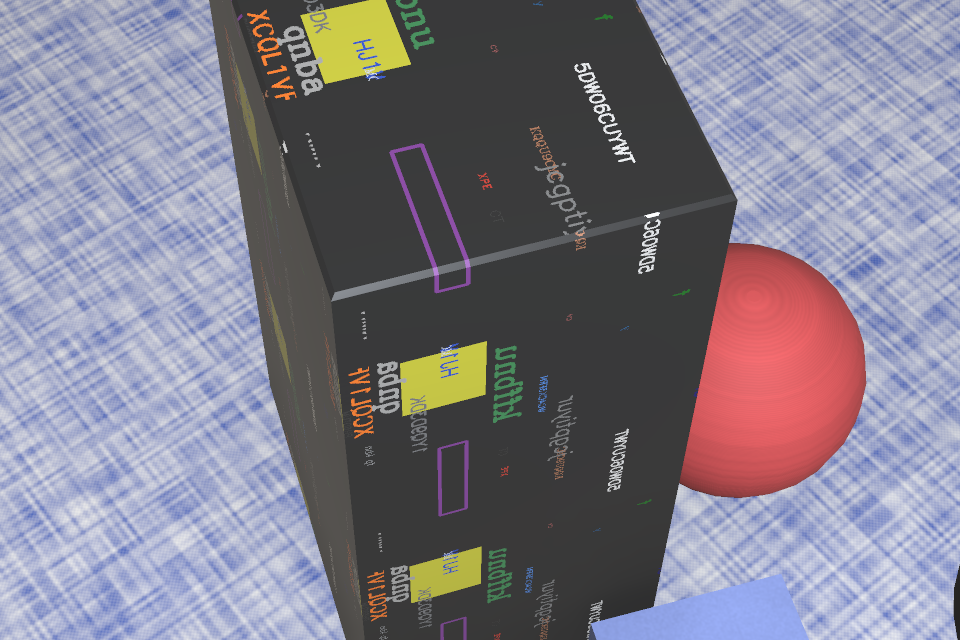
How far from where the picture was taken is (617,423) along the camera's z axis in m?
0.302

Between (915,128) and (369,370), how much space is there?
0.258 meters

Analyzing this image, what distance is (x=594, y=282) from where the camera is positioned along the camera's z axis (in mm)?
265

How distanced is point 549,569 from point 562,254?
0.330 ft

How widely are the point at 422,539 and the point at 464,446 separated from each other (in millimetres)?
29

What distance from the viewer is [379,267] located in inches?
9.85

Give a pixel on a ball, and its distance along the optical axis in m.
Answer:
[773,377], 0.371 m

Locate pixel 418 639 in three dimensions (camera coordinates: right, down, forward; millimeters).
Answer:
(-12, 62, 346)

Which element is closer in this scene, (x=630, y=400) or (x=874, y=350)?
(x=630, y=400)

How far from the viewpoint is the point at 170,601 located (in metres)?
0.396

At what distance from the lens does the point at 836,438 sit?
38.4 centimetres

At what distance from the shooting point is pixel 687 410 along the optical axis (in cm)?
30.6

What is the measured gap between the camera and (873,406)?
427mm

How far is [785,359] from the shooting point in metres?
0.371

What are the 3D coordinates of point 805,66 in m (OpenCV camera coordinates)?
(0.089, -0.070, 0.490)

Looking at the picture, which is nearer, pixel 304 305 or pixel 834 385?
pixel 304 305

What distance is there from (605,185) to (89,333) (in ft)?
0.696

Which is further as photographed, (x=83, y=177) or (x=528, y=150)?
(x=83, y=177)
